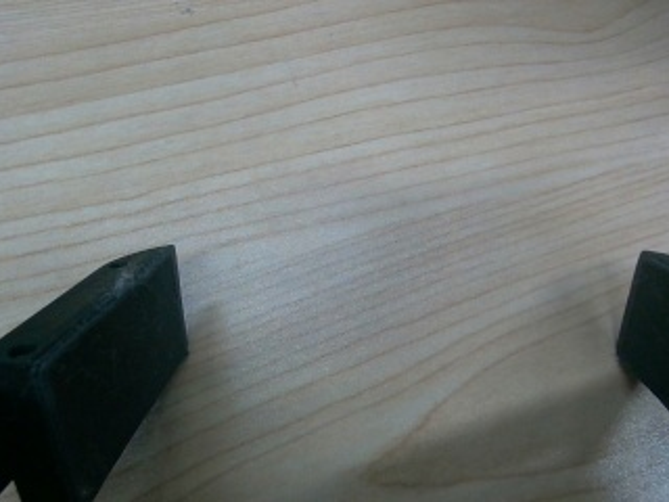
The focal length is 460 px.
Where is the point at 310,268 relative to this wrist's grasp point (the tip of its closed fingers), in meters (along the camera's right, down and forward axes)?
(-0.021, -0.003, -0.006)

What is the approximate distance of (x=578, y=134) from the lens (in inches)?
4.70

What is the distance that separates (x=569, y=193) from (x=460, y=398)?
59mm

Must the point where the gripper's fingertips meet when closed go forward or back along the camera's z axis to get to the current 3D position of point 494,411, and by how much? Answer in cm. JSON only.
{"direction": "back", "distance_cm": 2.1}

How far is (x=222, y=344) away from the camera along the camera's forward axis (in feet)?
0.331

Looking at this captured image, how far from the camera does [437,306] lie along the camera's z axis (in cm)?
10.2

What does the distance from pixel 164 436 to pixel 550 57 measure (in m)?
0.143

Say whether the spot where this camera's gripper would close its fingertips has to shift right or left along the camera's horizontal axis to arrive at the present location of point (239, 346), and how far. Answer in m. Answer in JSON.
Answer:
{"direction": "left", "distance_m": 0.037}

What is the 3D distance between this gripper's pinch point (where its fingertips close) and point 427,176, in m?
0.028

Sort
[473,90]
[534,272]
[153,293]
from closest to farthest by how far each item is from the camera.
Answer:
[153,293], [534,272], [473,90]

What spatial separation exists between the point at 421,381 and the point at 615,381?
41mm

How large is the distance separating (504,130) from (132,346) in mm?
103

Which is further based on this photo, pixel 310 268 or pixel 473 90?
pixel 473 90

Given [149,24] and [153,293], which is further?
[149,24]

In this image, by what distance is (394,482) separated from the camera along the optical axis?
88mm

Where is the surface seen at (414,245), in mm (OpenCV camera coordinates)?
(19, -1, 108)

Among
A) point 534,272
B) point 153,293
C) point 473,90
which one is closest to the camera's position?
point 153,293

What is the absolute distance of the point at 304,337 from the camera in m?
0.100

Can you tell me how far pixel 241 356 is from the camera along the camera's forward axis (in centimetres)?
9.9

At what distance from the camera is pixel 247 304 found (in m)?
0.104

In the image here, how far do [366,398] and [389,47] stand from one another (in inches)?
3.99

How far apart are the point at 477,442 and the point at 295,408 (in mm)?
38

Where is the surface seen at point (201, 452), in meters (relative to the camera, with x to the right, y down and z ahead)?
(-0.026, 0.040, 0.092)

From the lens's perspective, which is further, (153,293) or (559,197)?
(559,197)

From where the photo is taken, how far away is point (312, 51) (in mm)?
136

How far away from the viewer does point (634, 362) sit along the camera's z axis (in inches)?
3.45

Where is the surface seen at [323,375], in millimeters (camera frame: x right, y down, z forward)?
(-2, 26, 97)
